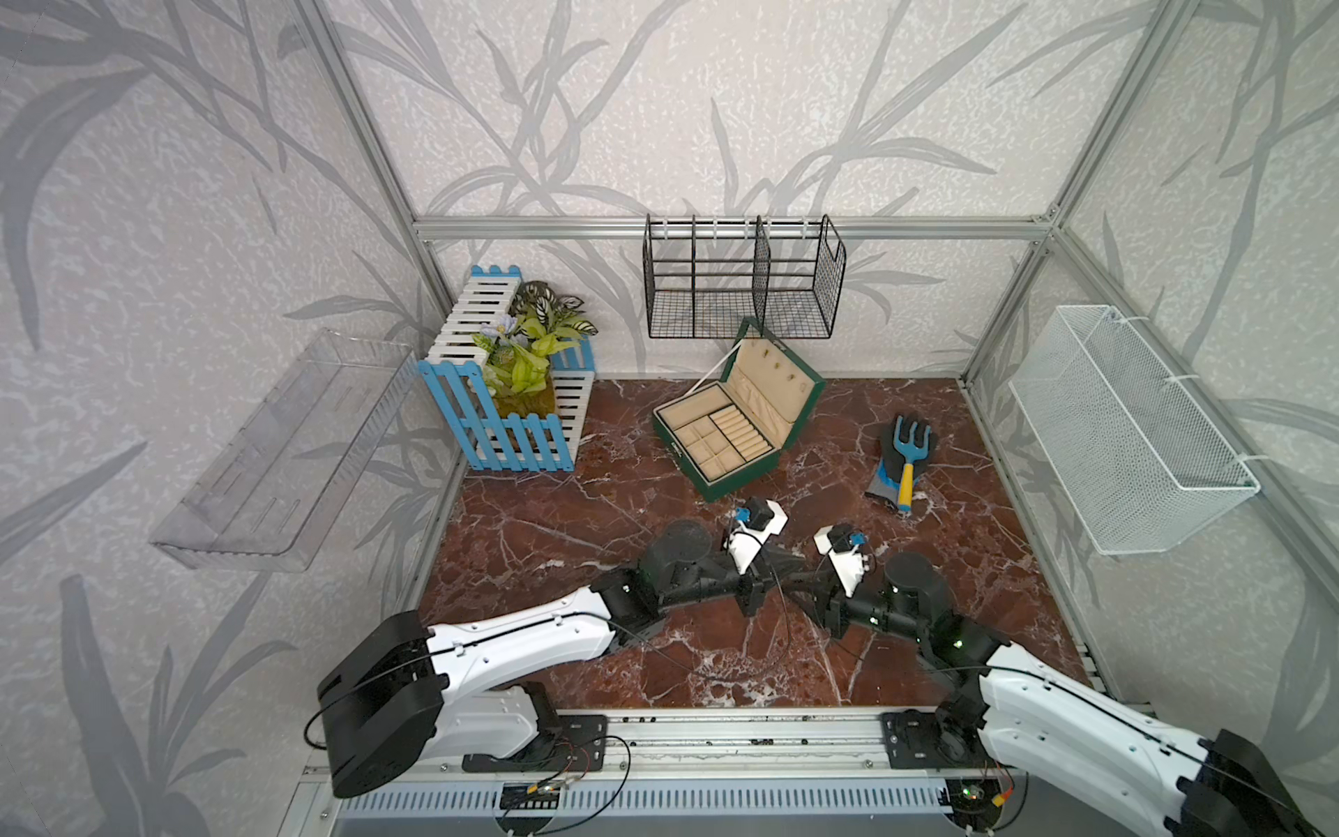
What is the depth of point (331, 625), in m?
0.785
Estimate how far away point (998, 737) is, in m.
0.612
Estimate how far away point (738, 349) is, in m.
1.104
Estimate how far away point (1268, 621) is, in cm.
62.1
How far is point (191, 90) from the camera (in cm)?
57.0
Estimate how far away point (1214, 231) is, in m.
0.687
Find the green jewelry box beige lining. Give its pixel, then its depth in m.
(722, 434), 1.052 m
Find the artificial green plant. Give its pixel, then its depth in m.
(517, 349), 0.899 m
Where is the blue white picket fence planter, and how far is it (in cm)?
(454, 370), 86.4 cm
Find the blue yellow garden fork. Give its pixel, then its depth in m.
(911, 450), 1.069 m
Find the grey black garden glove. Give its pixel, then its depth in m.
(883, 489), 1.030 m
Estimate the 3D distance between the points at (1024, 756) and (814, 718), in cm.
28.5
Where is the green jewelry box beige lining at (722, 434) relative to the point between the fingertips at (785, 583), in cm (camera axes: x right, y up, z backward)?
-8.5, 21.8, -27.6
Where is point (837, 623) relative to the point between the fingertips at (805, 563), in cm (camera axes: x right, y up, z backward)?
4.3, -8.0, 0.2
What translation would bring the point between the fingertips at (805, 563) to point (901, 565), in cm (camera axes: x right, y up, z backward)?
10.9, 1.3, 5.4
